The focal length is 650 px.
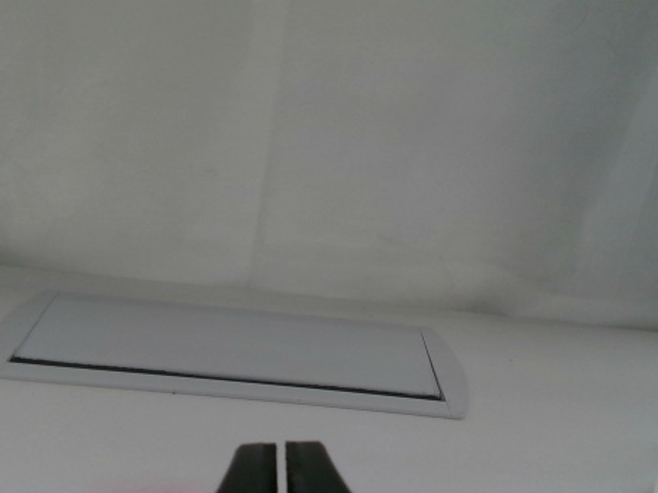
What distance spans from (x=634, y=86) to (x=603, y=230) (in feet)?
0.410

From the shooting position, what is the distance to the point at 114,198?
0.545 meters

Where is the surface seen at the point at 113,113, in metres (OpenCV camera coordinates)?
(-0.170, -0.105, 0.511)

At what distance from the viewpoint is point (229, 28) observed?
47.9cm

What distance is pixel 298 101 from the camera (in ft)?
1.664

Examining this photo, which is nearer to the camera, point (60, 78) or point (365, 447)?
point (365, 447)

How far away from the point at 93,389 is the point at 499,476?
0.262m

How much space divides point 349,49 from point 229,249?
198mm

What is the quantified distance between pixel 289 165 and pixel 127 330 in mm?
182

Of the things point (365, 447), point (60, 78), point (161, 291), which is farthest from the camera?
point (161, 291)

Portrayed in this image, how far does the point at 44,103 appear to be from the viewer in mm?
507

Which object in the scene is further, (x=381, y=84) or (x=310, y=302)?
(x=310, y=302)

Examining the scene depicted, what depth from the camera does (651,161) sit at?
0.547 m

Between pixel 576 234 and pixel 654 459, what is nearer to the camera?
pixel 654 459

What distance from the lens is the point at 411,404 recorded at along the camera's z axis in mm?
457

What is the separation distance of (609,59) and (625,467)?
0.962 ft

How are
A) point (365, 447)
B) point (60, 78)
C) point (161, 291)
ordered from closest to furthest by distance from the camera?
point (365, 447)
point (60, 78)
point (161, 291)

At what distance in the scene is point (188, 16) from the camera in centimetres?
47.5

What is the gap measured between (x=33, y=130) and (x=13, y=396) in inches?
8.70

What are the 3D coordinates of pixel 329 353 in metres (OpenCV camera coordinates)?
(0.000, 0.082, 0.503)

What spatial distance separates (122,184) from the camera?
21.21 inches

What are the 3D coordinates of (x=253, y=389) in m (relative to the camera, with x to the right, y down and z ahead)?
(-0.051, 0.098, 0.447)

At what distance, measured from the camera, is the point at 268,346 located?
1.640 ft
